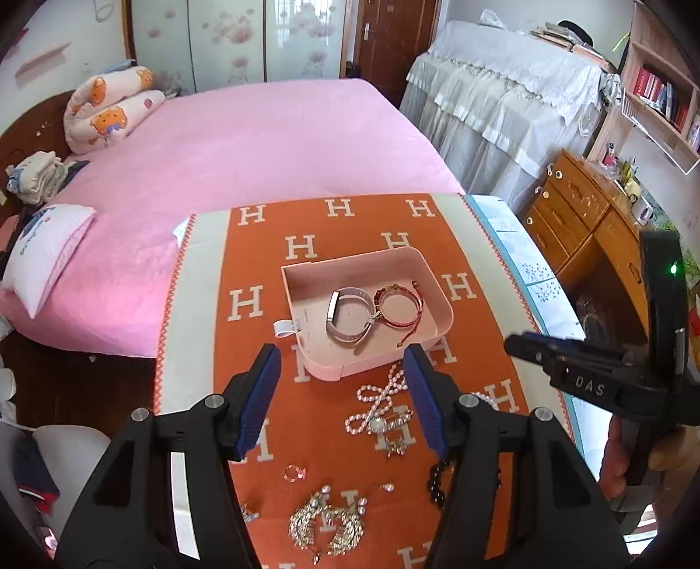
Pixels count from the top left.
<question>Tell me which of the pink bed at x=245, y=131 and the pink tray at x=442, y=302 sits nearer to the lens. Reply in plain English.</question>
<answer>It's the pink tray.</answer>
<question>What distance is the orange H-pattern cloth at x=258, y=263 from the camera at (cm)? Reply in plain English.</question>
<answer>It's roughly 36.5 centimeters from the lens.</answer>
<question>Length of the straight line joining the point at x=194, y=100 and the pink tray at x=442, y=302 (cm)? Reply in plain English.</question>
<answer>It comes to 185.6 centimeters.</answer>
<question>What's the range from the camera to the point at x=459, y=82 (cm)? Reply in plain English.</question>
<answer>123.1 centimeters or so.</answer>
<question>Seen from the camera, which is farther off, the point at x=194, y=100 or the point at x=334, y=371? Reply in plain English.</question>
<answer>The farther one is the point at x=194, y=100.</answer>
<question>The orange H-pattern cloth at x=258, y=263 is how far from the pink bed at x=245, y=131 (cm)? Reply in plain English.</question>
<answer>Somewhere around 81.3 centimeters.</answer>
